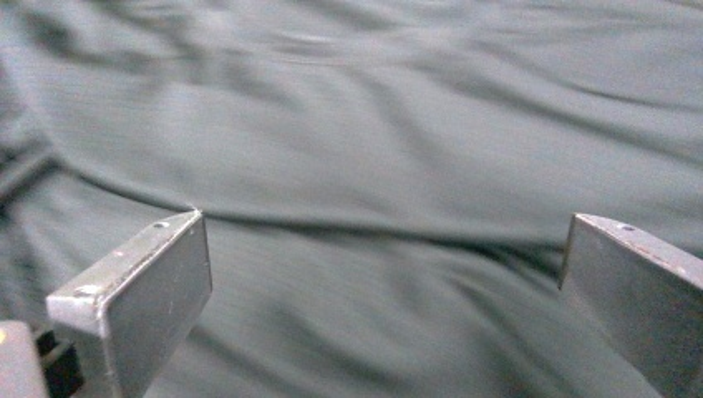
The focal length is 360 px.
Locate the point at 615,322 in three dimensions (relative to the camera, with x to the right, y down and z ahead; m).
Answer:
(0.058, 0.027, 0.077)

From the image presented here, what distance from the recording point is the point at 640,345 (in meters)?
0.07

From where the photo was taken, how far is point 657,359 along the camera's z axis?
69 mm

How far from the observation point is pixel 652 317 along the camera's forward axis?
0.228 feet

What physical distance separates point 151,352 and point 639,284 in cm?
9.7

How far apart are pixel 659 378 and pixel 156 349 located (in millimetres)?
98

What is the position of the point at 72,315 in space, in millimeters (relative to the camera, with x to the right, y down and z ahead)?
(-43, 18, 55)

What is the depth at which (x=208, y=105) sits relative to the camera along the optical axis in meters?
0.23

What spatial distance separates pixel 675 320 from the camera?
65 mm

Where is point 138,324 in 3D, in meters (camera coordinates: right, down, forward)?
(-0.038, 0.022, 0.064)

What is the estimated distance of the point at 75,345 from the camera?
2.23 inches

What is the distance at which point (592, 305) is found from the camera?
0.08 m

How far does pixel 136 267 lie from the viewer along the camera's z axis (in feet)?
0.21

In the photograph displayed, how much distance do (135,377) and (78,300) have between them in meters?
0.02

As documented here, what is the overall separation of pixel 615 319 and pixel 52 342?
10.7 cm

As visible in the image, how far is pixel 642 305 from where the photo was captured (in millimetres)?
71
